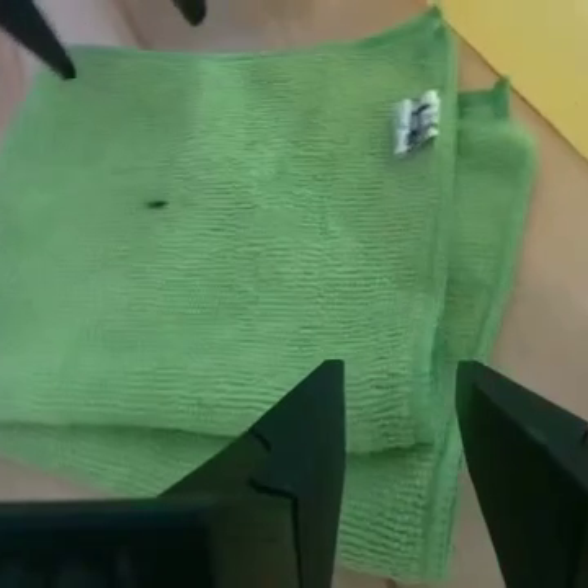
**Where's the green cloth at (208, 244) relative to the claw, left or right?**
left

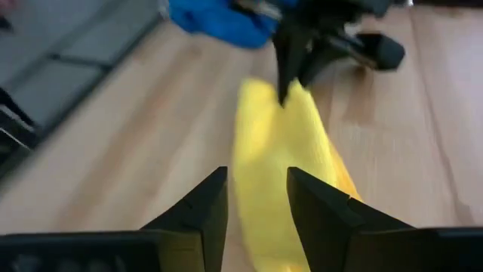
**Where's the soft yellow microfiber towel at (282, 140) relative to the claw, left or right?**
right

